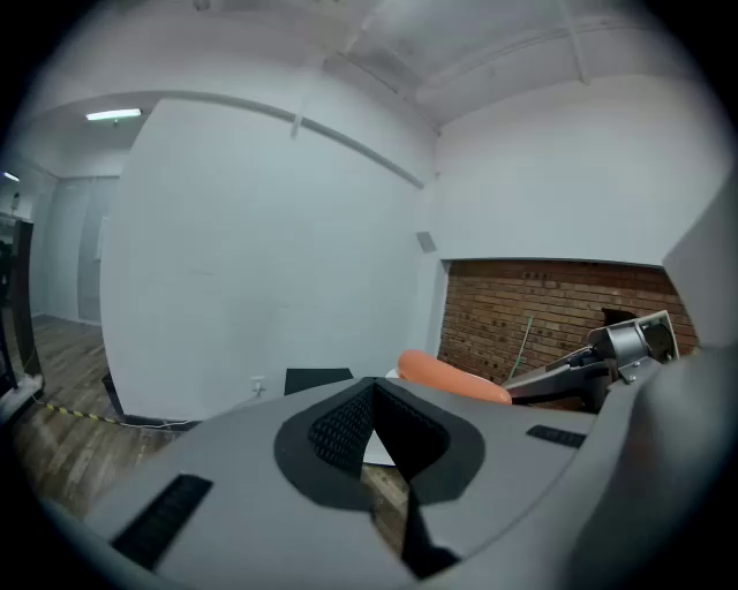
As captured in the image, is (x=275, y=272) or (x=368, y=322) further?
(x=368, y=322)

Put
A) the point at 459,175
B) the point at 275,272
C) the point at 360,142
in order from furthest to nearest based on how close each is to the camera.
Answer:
the point at 459,175 → the point at 360,142 → the point at 275,272

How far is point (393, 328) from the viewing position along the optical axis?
1509 mm

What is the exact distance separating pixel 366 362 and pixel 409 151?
76.55 inches

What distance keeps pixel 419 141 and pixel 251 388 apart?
2543 millimetres

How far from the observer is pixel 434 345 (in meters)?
1.645

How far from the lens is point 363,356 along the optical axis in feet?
4.436

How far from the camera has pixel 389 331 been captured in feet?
4.848

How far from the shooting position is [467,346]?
1.424m

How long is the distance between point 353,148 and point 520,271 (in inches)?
63.69

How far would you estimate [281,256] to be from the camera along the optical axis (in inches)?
37.56

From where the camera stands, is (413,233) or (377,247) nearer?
(377,247)

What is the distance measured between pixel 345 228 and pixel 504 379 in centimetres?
170.0

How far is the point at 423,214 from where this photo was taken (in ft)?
4.949

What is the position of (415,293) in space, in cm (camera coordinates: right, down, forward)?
(43.2, 0.1, 162.7)

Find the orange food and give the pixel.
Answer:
(454, 376)

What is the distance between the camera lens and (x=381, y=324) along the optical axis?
1.419m

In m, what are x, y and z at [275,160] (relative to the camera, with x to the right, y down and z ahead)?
(-0.586, -0.817, 0.839)
